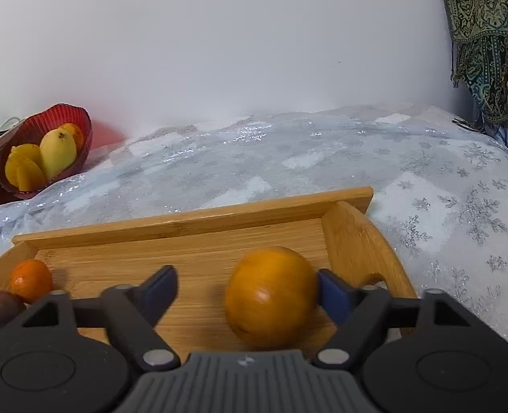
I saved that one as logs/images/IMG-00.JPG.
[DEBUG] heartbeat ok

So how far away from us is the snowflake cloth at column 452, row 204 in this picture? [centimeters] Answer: 22.2
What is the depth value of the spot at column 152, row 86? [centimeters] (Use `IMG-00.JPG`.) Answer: 51.9
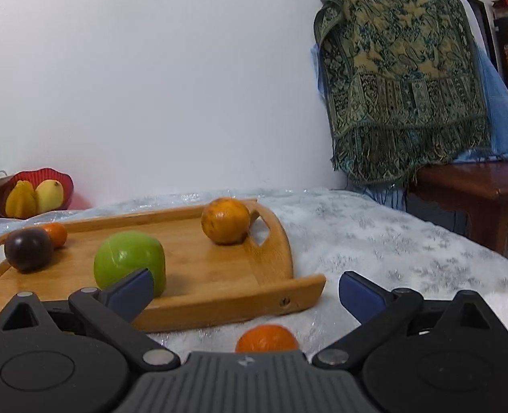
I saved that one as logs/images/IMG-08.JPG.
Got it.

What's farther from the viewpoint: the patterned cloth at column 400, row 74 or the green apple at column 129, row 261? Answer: patterned cloth
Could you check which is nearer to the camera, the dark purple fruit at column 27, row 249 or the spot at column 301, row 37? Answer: dark purple fruit at column 27, row 249
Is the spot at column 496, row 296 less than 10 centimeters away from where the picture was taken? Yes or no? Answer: No
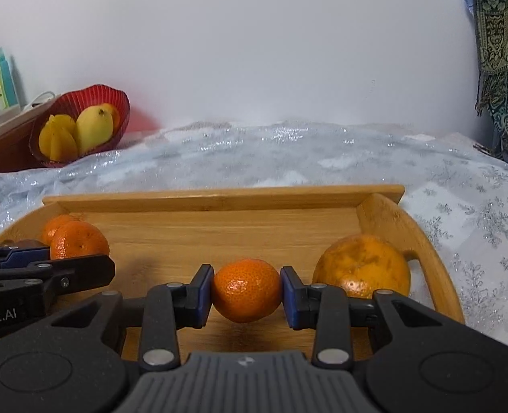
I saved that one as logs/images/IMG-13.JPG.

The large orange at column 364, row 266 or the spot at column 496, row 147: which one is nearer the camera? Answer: large orange at column 364, row 266
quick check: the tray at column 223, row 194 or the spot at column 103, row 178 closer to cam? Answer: tray at column 223, row 194
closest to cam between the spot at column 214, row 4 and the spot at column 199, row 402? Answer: spot at column 199, row 402
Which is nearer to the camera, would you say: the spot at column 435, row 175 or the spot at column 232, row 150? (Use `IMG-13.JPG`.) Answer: spot at column 435, row 175
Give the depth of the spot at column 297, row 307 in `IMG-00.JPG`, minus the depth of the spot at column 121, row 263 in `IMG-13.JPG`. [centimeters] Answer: -9.7
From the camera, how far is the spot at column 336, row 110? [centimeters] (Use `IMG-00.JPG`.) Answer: 48.0
